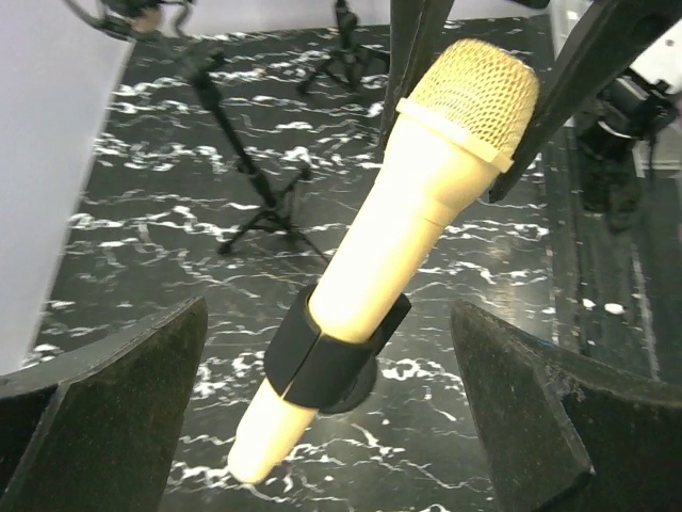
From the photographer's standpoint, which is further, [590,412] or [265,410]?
[265,410]

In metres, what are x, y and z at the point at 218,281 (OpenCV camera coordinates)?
(-0.159, 0.030, 0.582)

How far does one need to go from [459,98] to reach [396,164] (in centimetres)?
3.2

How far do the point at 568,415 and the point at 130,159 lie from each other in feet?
2.421

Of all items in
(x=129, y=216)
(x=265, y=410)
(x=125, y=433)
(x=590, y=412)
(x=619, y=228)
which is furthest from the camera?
(x=129, y=216)

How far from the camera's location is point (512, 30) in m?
0.661

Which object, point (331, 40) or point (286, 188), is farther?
point (331, 40)

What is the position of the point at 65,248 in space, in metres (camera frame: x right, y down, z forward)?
(-0.414, -0.018, 0.640)

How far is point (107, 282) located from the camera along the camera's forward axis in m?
0.608

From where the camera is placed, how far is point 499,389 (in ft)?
0.351

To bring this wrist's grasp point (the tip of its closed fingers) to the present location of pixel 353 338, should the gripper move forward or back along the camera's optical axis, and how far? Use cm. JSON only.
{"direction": "forward", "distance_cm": 3.1}

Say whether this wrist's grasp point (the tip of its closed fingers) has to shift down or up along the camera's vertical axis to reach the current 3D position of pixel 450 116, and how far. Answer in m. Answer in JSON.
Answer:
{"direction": "up", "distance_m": 0.068}

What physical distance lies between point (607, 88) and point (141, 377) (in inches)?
21.97

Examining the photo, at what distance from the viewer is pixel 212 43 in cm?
74.7

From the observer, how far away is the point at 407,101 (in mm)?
156

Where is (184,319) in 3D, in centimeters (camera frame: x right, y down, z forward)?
(-4.6, 1.9, 13.0)

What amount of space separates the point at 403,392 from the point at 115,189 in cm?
53.6

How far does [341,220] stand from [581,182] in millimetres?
326

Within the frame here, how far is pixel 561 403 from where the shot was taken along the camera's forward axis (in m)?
0.079

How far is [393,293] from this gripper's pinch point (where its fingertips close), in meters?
0.039

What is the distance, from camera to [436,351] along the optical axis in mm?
508

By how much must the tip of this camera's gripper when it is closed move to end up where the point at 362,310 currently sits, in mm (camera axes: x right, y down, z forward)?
(14, 3, 26)

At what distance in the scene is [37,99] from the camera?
597 mm

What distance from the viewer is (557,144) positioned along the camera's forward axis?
58.0 cm

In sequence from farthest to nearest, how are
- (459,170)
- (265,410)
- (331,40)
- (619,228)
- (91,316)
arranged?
1. (331,40)
2. (91,316)
3. (619,228)
4. (265,410)
5. (459,170)

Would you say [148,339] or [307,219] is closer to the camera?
[148,339]

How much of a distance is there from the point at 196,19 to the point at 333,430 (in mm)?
735
